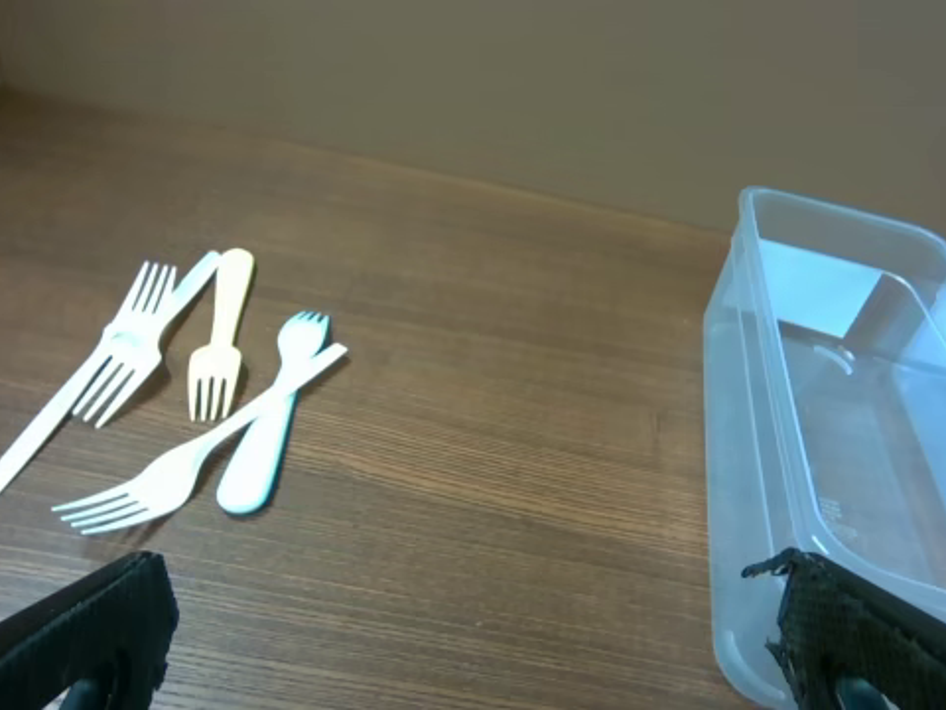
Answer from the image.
**If a hook dragged the container seen at (905, 462) horizontally until it reached the nearer side edge of the picture, would it move left or right?**
right

**What sign is the container seen at (905, 462)'s horizontal offset from centre if leftward counts as positive, positive or negative?**
negative

